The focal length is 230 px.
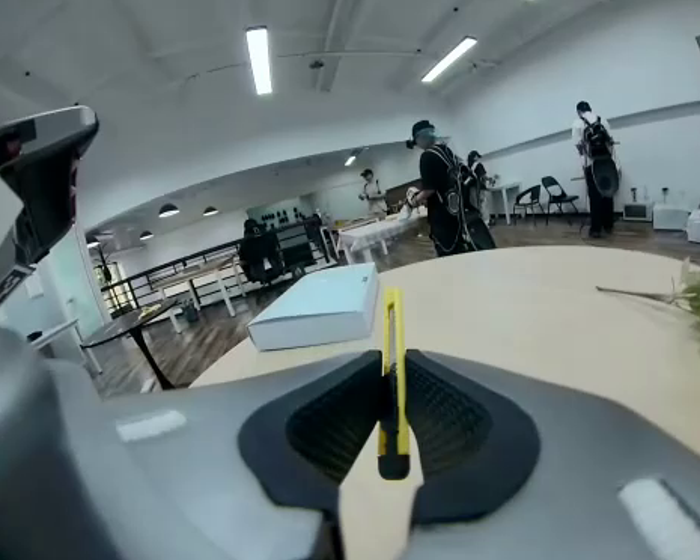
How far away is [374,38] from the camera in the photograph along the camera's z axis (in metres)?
2.19

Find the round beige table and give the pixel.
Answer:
[619, 334]

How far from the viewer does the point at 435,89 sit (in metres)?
3.69

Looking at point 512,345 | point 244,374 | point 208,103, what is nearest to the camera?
point 512,345

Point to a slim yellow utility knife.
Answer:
(393, 371)

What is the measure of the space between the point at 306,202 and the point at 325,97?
2863mm

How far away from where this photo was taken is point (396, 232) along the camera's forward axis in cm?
184.8

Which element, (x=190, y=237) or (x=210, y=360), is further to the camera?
(x=190, y=237)

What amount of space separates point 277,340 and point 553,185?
4.51m

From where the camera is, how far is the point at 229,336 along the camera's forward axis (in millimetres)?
2486

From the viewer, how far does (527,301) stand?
13.36 inches

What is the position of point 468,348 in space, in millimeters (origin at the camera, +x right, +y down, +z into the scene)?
(169, 106, 303)

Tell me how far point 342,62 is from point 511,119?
3.24m

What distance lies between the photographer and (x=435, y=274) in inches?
24.41

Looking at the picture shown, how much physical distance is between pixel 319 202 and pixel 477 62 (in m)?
4.96

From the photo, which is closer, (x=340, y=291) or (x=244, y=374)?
(x=244, y=374)

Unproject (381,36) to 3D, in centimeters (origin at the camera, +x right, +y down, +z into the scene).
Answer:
(29.0, -352.3, 216.5)

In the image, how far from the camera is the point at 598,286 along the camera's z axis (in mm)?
271

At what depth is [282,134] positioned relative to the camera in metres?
3.53
